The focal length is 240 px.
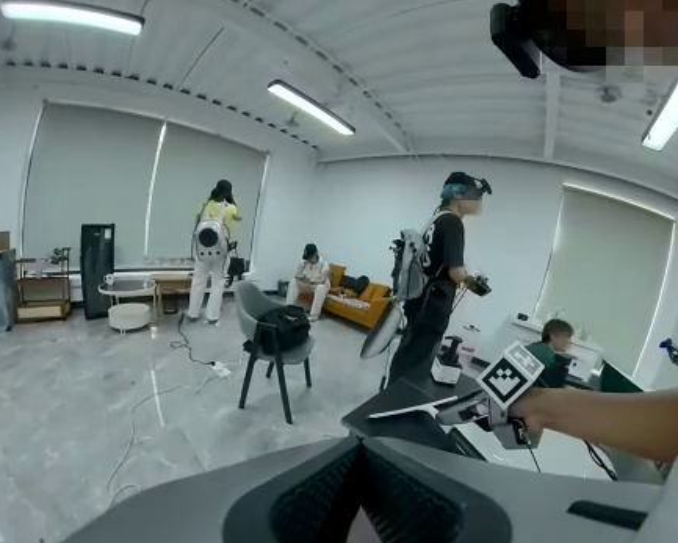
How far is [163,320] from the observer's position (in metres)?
2.546

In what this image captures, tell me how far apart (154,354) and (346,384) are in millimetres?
1767

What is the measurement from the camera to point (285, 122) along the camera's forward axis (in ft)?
12.292

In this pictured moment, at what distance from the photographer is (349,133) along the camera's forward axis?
2.960 m

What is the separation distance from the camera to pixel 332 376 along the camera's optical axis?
1.978m

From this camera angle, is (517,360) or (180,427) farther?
(180,427)

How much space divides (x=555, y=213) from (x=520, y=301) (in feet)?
3.997

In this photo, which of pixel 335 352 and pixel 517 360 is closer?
pixel 517 360

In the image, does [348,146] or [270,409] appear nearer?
[270,409]

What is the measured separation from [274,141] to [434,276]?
4.132 m

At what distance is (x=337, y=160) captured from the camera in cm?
462.7

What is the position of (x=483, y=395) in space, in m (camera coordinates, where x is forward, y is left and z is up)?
(0.307, -0.235, -0.196)

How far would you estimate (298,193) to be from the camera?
15.605 ft

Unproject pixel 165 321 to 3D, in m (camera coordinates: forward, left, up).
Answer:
(2.531, 2.121, -0.521)

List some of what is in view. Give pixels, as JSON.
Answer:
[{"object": "squeegee", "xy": [407, 410]}]

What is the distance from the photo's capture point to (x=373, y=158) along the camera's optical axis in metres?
4.088

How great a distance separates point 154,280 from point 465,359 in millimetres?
4403

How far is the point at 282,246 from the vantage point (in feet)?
15.678
